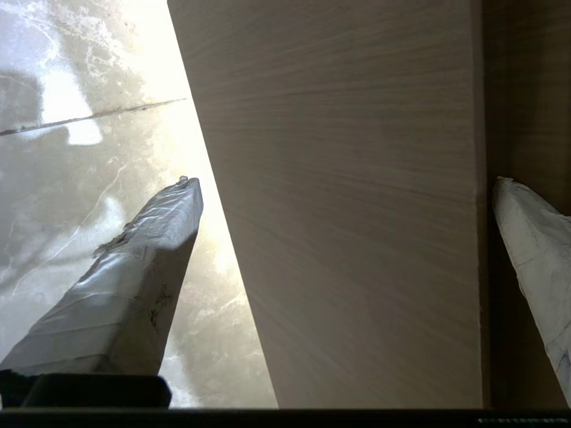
Measured from the camera, the farther of the surface at (362,259) and the surface at (3,335) is the surface at (3,335).
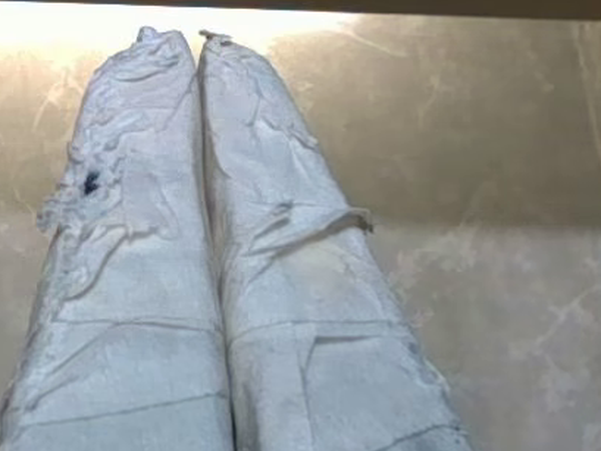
Measured from the camera, the farther of the surface at (551,412) and the surface at (423,35) is the surface at (423,35).
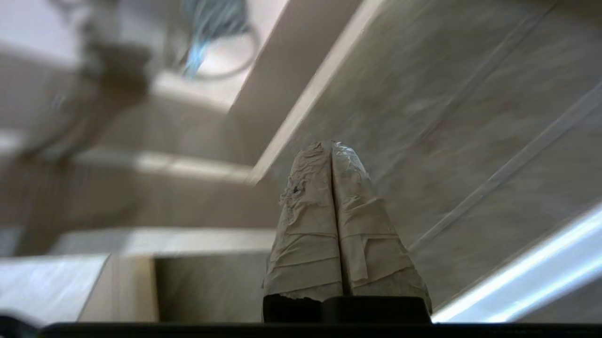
Measured from the camera, the farther of the surface at (421,262) and the surface at (383,14) is the surface at (383,14).
